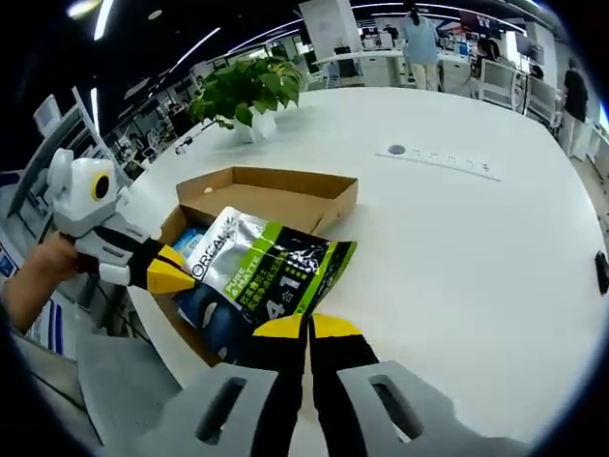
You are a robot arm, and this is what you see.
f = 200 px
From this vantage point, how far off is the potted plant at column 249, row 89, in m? Estimated at 0.471 metres.
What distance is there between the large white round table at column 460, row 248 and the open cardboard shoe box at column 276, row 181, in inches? The distance is about 13.3 inches.
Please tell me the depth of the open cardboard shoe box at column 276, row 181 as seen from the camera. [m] The camera is 0.384 metres from the open cardboard shoe box at column 276, row 181.
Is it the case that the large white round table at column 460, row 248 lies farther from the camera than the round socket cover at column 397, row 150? no
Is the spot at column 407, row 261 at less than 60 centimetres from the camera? yes
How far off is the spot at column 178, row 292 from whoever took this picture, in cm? I'd estimate 16.5 centimetres.
